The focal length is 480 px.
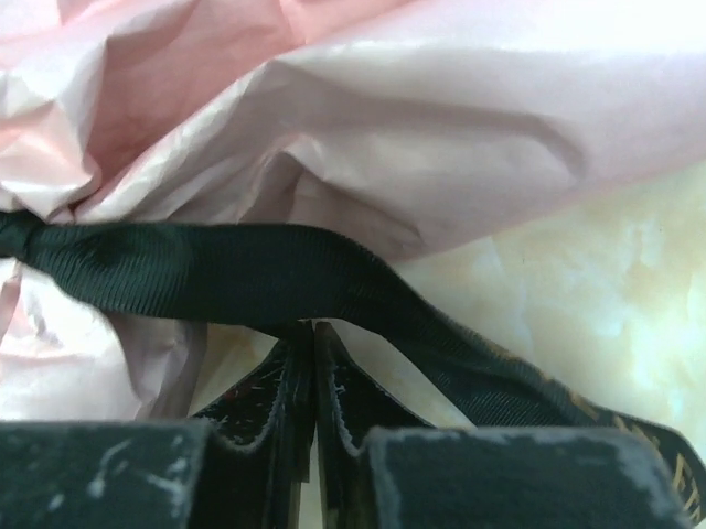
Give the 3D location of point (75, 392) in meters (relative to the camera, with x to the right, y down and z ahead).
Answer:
(-0.054, 0.025, 0.088)

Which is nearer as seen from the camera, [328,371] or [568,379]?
[328,371]

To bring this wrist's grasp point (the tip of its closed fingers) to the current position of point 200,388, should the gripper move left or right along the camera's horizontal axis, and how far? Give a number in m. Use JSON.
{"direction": "left", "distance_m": 0.036}

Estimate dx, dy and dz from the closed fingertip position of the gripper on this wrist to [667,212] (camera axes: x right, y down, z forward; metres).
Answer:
(0.116, -0.039, 0.012)

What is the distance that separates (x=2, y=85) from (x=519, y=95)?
0.265 ft

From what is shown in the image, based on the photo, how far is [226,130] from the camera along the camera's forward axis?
0.280ft

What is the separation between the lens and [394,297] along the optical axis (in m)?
0.118

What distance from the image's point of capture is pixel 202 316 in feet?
0.299

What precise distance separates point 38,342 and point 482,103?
0.092 metres

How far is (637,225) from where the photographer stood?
160mm

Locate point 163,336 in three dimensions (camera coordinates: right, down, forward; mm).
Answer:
(-40, 15, 98)

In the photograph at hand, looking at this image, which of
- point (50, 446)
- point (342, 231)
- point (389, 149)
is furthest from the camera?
point (342, 231)

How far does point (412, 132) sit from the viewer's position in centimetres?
8.9

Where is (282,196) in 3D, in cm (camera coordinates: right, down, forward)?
(-1.8, -1.7, 12.0)

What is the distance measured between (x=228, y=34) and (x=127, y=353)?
65mm

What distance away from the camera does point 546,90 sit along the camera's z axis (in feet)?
0.244

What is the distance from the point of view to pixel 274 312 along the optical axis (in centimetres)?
9.8

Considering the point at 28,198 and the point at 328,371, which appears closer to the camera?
the point at 28,198

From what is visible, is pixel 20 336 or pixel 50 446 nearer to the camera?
pixel 50 446

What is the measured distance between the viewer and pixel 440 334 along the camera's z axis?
123 mm

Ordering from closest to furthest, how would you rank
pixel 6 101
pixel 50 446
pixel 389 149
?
pixel 50 446 < pixel 6 101 < pixel 389 149

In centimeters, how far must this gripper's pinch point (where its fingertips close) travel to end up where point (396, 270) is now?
3.5

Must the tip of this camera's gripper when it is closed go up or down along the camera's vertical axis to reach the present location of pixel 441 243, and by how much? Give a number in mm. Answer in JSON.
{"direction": "up", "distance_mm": 27}

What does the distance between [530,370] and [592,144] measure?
68 mm

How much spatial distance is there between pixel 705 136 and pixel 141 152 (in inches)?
3.94

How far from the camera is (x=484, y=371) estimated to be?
0.125m

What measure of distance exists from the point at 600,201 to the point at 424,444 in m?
0.154
